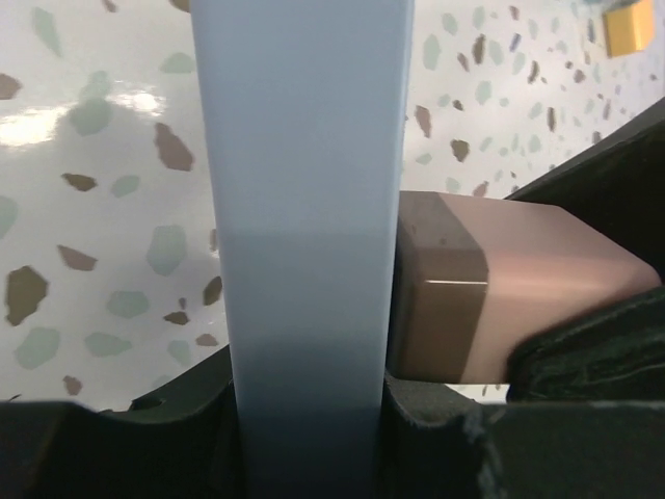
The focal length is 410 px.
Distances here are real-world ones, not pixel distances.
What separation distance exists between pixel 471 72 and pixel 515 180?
0.315 ft

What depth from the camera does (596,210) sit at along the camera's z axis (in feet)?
0.328

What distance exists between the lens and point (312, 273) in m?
0.059

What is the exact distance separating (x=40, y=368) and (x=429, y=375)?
0.142 metres

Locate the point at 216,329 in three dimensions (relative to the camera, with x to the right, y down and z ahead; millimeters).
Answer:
(-56, 35, 184)

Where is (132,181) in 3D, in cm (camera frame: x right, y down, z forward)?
(-8.0, -2.8, 15.5)

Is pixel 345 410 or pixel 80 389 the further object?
pixel 80 389

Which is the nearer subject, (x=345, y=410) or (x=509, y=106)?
(x=345, y=410)

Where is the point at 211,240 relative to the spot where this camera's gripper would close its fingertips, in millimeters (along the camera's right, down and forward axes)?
(-48, -30, 29)

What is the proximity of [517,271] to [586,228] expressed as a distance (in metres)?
0.031

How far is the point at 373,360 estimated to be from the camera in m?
0.067

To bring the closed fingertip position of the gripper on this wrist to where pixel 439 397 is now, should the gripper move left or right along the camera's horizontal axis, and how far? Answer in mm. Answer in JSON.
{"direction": "right", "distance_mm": 27}

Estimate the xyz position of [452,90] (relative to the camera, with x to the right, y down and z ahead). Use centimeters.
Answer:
(7.3, -10.5, 26.0)

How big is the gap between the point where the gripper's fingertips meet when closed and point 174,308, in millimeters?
66

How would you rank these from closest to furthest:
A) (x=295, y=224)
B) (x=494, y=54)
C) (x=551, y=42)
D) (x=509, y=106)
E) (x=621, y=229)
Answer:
(x=295, y=224) → (x=621, y=229) → (x=494, y=54) → (x=509, y=106) → (x=551, y=42)

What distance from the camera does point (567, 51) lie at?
344mm

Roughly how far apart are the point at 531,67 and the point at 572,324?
1.006ft

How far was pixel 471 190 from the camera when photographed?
0.938 ft

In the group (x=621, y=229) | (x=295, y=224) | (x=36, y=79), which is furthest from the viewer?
(x=36, y=79)

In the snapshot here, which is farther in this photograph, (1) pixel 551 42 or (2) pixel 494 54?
(1) pixel 551 42

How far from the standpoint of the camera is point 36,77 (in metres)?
0.134

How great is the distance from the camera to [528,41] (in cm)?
30.6

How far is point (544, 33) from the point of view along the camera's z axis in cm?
31.8

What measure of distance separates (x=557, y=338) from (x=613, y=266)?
1.7cm

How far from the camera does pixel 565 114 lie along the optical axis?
1.168 ft

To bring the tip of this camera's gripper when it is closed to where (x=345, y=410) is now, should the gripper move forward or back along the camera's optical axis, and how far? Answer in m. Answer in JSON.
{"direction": "back", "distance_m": 0.076}

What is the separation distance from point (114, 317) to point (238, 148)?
0.136 metres
